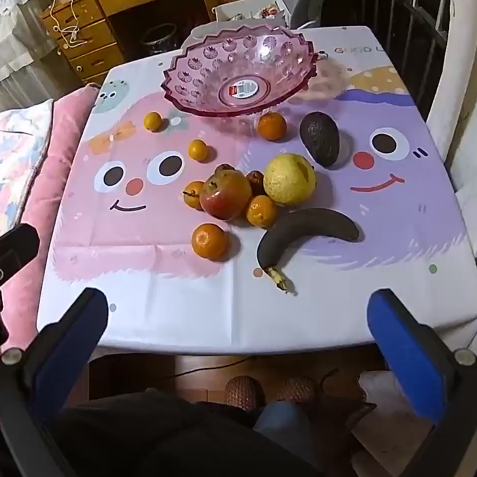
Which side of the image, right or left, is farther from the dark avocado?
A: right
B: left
B

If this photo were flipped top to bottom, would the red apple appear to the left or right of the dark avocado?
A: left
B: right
A

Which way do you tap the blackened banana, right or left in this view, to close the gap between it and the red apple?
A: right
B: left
B

